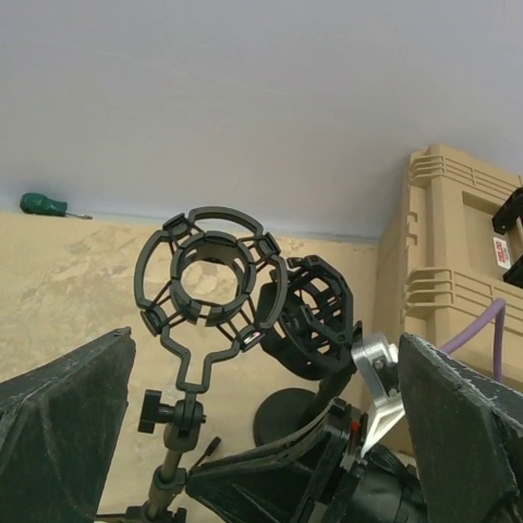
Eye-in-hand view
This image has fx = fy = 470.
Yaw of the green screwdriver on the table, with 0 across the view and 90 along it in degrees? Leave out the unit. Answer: 3
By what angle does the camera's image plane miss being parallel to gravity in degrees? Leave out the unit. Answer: 43
